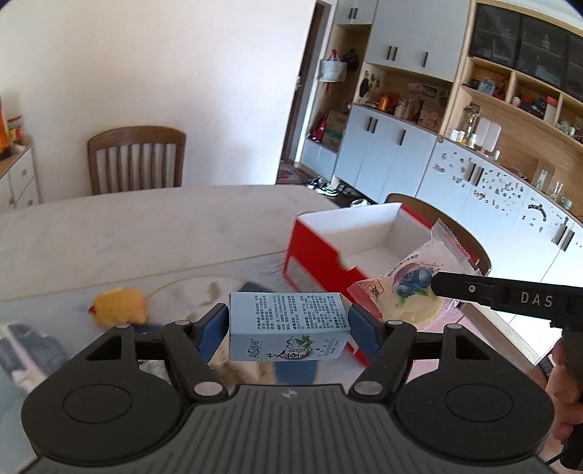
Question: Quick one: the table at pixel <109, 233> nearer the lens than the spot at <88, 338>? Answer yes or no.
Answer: no

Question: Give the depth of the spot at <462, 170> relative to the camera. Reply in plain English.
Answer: Somewhere near 165.4 cm.

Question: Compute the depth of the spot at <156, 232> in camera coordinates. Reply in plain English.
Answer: Depth: 46.1 cm.

